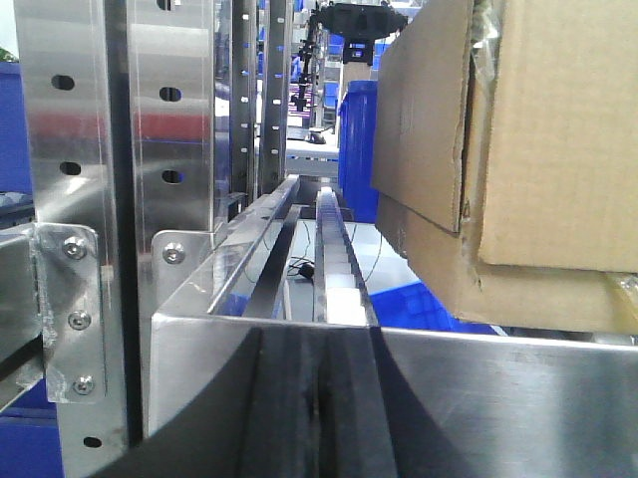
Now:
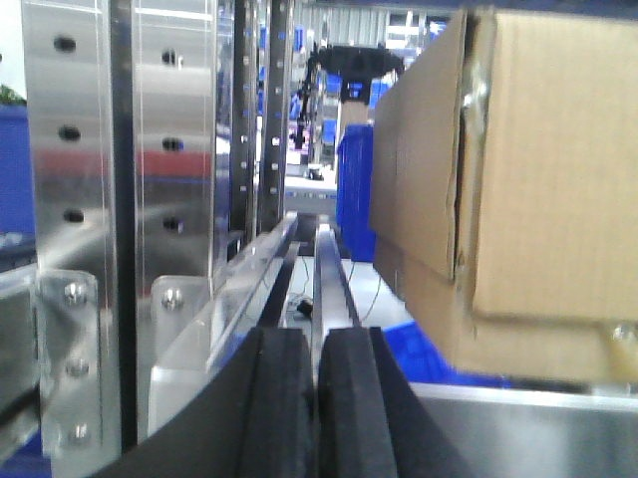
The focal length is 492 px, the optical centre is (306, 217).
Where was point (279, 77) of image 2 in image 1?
[280, 34]
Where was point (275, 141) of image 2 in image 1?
[276, 102]
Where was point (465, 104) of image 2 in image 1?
[474, 50]
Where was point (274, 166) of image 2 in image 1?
[275, 128]
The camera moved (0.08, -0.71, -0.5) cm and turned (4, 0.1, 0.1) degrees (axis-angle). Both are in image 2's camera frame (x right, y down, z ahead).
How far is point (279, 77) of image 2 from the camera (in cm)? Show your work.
In image 1: (280, 34)
Lens distortion: small
With the camera's turn undone = (280, 34) rotated by (-4, -0.1, -0.1) degrees = (279, 72)
Shift in y = 72 − 77 = -5 px, too small to triangulate
Depth by eye ≈ 93.0 cm
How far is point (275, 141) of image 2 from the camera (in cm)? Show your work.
In image 1: (276, 102)
Lens distortion: small
With the camera's turn undone = (276, 102) rotated by (-4, -0.1, -0.1) degrees = (275, 138)
Shift in y = 138 − 141 = -3 px, too small to triangulate
Depth by eye ≈ 94.3 cm
